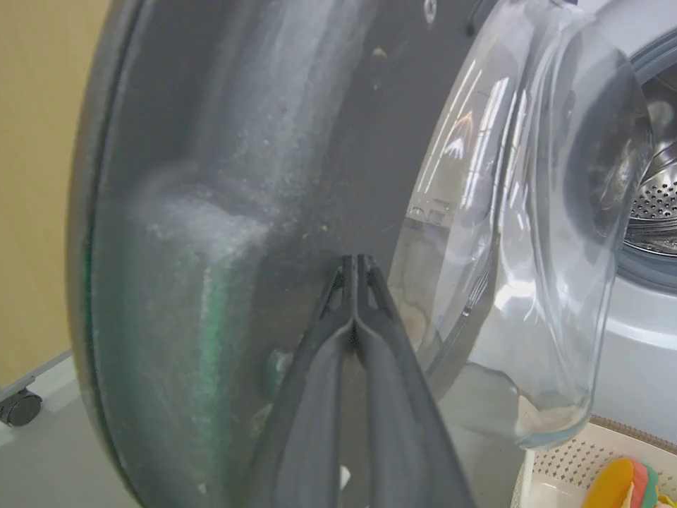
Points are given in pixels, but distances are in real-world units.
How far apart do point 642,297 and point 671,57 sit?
314 millimetres

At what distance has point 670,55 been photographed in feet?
1.05

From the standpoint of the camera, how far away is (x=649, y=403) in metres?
0.51

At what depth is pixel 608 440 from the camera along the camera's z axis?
461 millimetres

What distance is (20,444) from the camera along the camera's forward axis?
26.42 inches

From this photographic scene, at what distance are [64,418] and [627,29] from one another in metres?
1.09

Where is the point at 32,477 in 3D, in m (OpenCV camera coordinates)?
(-0.537, 0.392, 0.612)

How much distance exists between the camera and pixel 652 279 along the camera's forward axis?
0.44 m

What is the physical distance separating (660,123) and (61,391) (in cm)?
133.9

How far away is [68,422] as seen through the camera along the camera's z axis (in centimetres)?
68.7

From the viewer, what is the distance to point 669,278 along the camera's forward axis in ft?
1.42

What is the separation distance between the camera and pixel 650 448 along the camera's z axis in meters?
0.43

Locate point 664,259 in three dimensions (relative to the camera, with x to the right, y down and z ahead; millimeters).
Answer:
(454, 8, 439)

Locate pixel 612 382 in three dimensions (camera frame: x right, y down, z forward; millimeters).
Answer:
(443, 210, 525)

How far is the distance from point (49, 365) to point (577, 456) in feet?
3.31

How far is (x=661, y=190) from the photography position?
0.65m
